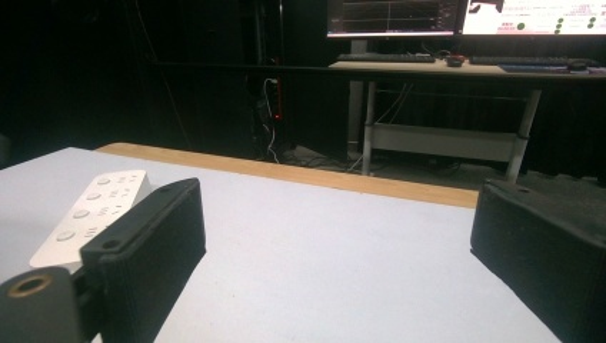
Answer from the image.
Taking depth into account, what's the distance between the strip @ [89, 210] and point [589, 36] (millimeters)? 1847 millimeters.
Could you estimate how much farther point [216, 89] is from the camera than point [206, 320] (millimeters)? 1365 millimeters.
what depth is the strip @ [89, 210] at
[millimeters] 360 millimeters.
